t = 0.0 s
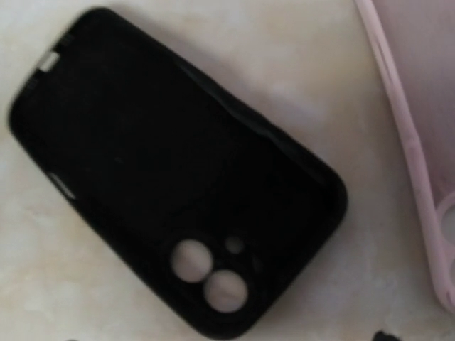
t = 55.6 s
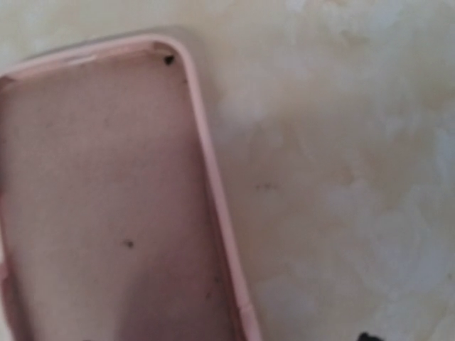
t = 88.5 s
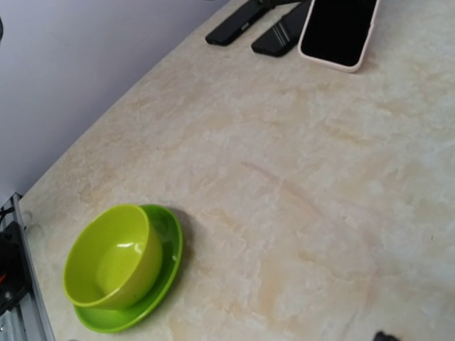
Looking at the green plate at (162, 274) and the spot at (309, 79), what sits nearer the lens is the green plate at (162, 274).
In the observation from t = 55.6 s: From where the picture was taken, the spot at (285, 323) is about 11 centimeters away.
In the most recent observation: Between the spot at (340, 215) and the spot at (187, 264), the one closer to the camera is the spot at (340, 215).
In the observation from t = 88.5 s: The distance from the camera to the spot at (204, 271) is 33 centimeters.
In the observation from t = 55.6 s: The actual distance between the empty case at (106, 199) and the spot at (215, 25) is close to 7 centimeters.
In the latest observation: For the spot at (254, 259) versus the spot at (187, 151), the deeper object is the spot at (187, 151).
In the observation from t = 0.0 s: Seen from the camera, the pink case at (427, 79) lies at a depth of 13 centimeters.
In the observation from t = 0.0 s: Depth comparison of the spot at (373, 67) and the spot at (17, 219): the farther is the spot at (17, 219).
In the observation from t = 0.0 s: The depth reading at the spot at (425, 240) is 12 centimeters.
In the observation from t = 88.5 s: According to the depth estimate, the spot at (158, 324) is 32 centimeters from the camera.
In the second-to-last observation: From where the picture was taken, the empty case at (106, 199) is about 12 centimeters away.
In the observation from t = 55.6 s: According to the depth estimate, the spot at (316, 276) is 12 centimeters from the camera.
